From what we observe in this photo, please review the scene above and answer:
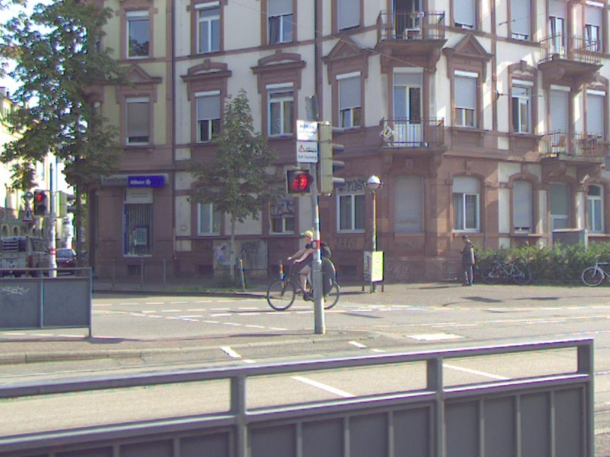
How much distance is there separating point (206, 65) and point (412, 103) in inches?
350

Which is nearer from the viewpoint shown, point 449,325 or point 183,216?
point 449,325

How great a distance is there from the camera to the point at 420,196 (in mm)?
26829

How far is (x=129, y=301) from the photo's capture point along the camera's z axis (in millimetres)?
18116

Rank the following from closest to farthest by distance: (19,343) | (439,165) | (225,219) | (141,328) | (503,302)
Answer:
1. (19,343)
2. (141,328)
3. (503,302)
4. (439,165)
5. (225,219)

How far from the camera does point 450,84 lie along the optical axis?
27435mm

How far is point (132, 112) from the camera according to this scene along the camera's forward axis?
104 feet

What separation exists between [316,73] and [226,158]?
19.2ft

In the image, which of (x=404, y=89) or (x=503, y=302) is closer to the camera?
(x=503, y=302)

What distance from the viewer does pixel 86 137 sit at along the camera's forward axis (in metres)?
28.0

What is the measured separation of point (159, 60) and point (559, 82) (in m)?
16.7

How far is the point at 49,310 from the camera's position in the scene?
10.9m

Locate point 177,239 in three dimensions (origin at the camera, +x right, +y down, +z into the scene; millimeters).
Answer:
(-5375, 450, 31221)

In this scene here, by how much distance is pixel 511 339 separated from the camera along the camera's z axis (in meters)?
10.8

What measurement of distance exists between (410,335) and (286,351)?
2327mm

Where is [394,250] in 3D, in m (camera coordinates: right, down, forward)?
(3.24, 0.77, 26.67)

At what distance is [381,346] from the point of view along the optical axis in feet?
33.2

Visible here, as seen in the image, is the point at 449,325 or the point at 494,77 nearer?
the point at 449,325

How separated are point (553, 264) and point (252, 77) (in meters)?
13.5

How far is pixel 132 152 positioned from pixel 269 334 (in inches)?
852

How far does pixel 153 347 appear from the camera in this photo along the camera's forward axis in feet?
32.3

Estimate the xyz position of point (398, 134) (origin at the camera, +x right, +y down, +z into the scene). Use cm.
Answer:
(341, -333, 2703)

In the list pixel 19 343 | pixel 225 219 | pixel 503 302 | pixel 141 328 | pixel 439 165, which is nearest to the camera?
pixel 19 343
